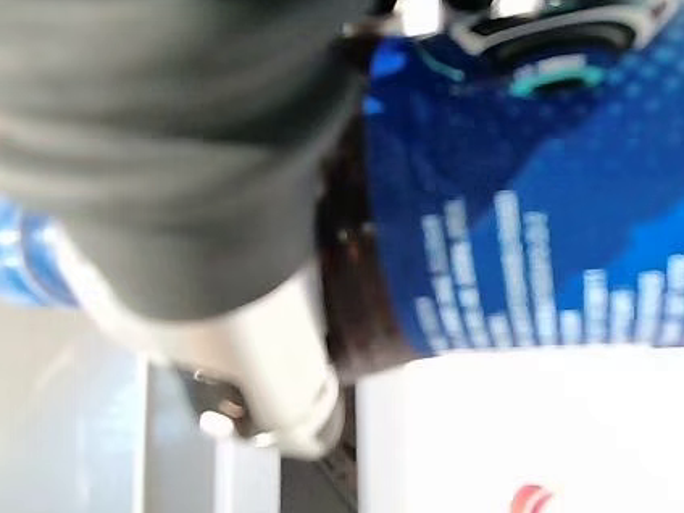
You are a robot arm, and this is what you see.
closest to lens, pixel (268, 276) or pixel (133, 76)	pixel (133, 76)
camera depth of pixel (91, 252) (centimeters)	6.7
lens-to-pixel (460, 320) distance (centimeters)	8.2
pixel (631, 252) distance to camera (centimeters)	7.1
